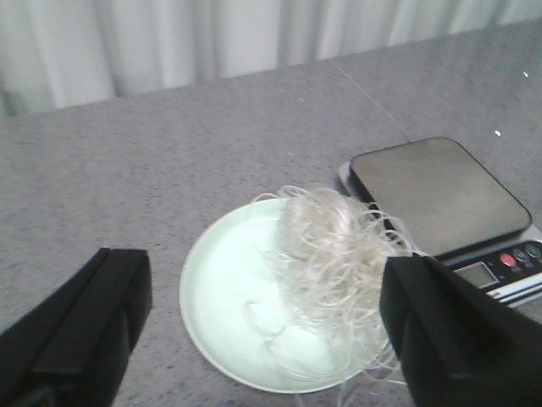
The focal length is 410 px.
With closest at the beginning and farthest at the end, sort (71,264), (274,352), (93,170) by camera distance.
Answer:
1. (274,352)
2. (71,264)
3. (93,170)

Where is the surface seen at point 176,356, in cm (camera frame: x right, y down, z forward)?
(-7.6, 13.6, 33.2)

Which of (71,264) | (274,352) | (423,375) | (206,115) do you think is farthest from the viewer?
(206,115)

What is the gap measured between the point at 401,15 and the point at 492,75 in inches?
6.93

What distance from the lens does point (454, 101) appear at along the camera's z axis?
0.608 metres

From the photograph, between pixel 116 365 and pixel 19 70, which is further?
pixel 19 70

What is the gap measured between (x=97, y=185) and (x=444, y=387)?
0.455 metres

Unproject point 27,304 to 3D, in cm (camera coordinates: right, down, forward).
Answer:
(-21.1, 10.4, 36.2)

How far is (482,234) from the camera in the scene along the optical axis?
1.256 feet

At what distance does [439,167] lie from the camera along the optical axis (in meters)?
0.448

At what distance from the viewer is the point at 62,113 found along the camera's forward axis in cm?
56.6

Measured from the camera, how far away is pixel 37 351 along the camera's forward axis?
7.1 cm

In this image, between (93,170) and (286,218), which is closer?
(286,218)

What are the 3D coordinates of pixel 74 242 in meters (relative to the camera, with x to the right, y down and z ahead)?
(-0.193, 0.056, 0.410)

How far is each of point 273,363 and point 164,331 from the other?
0.095 metres

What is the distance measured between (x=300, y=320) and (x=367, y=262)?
77mm

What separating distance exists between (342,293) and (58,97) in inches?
18.18

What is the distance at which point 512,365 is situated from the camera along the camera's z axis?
6.9 cm

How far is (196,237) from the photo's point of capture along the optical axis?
416 mm

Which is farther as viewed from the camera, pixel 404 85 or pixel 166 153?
pixel 404 85

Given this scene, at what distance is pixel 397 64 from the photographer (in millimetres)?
689

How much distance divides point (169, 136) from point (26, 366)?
48.6cm

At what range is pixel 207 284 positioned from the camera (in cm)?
37.3
